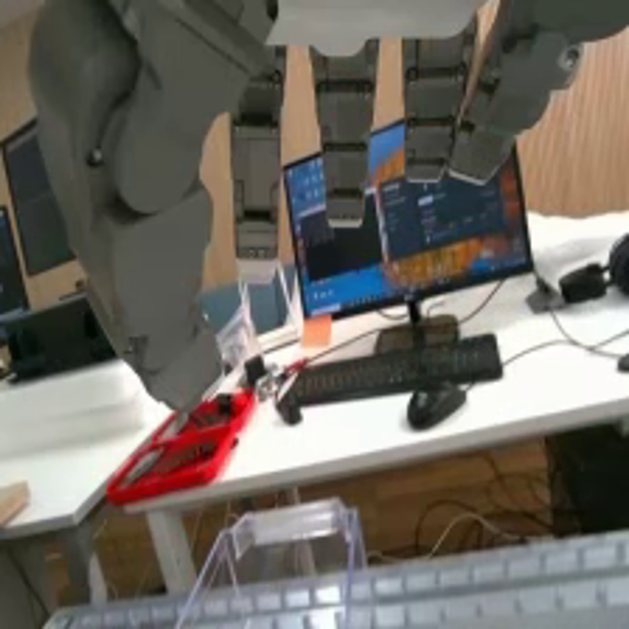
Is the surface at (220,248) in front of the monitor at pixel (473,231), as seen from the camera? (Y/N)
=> N.
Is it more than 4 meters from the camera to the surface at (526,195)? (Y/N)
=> N.
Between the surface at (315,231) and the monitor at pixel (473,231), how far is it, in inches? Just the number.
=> 14.9
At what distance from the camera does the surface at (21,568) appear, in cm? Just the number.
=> 164.8
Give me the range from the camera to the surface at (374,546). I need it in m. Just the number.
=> 1.578
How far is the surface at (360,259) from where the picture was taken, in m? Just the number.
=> 0.961
